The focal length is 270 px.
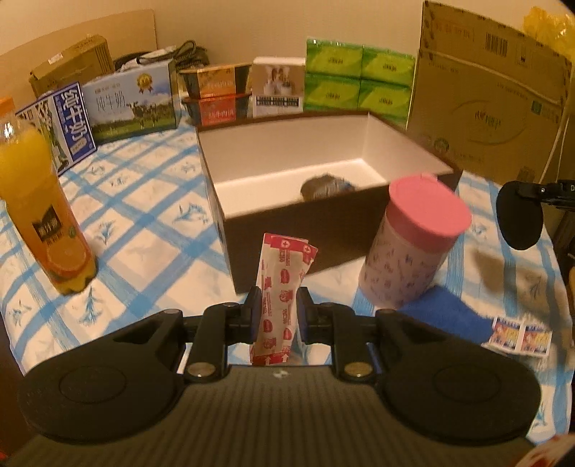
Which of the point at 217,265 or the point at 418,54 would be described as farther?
the point at 418,54

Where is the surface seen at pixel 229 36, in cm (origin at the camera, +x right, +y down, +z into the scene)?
(-26.7, -100.0, 112.9)

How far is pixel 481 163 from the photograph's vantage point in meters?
0.513

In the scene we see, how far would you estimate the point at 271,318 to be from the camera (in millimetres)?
143

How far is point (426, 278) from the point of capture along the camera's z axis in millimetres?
248

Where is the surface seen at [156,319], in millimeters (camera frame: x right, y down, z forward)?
(-45, 34, 87)

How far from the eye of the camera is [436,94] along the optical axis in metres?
0.487

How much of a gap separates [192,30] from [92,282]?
1519 mm

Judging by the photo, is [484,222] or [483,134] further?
[483,134]

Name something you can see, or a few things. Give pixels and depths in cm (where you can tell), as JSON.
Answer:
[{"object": "large cardboard box", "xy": [485, 93], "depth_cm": 41.0}, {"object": "pink-lidded jar", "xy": [413, 244], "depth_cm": 22.4}, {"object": "small sticker sheet", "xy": [521, 332]}, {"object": "black microphone", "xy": [519, 216]}, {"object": "dark brown open box", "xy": [335, 233], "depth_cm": 28.8}, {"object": "red-and-white printed packet", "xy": [282, 287], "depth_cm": 14.6}]

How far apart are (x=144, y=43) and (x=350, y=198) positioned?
1755 millimetres

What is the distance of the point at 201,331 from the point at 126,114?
30.20 inches

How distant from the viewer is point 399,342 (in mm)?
70

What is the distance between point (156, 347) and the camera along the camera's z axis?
0.067 m

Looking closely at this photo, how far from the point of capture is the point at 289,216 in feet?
0.813

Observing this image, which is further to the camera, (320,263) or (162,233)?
(162,233)

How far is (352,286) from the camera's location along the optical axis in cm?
31.6

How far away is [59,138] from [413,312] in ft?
2.718
